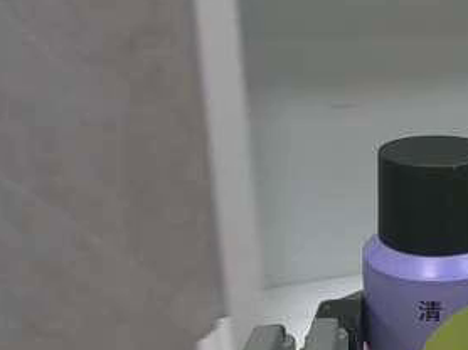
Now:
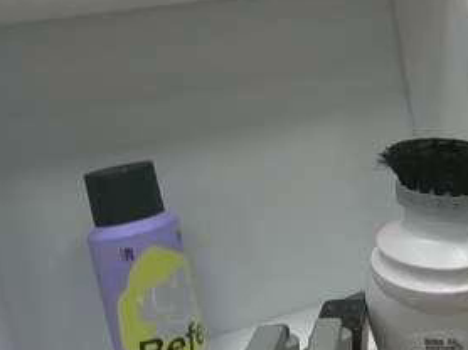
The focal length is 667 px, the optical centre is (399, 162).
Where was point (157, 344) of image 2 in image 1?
hidden
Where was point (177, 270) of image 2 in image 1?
hidden
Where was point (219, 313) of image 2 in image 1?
hidden
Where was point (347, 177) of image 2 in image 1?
out of view
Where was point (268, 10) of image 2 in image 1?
out of view
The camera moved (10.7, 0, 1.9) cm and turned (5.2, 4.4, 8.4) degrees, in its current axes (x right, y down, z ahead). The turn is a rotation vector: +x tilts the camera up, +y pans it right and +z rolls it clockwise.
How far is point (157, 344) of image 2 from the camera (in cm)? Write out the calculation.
In image 1: hidden, so can't triangulate
Depth ≈ 33.1 cm
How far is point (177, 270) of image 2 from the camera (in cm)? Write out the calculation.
In image 1: hidden, so can't triangulate
Depth ≈ 34.0 cm
